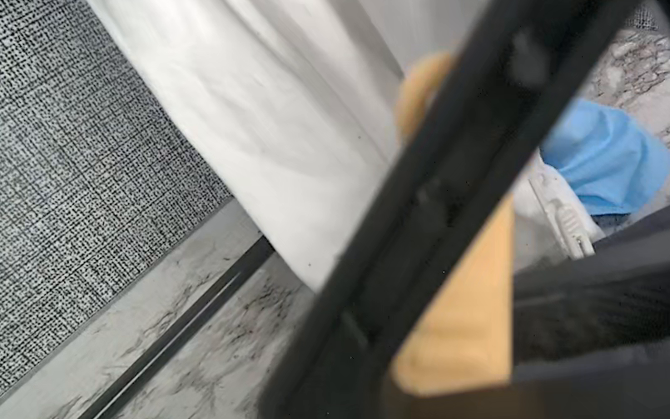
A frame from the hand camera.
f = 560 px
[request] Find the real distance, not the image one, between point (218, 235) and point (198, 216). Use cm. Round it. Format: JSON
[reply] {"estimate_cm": 8}
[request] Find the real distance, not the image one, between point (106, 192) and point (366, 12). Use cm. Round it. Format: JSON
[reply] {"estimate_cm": 37}
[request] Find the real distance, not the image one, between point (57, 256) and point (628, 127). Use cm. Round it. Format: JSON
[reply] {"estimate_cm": 55}
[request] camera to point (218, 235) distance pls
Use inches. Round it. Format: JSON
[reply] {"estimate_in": 24}
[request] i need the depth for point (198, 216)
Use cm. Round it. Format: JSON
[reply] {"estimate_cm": 66}
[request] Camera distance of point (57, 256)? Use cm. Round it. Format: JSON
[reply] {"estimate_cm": 60}
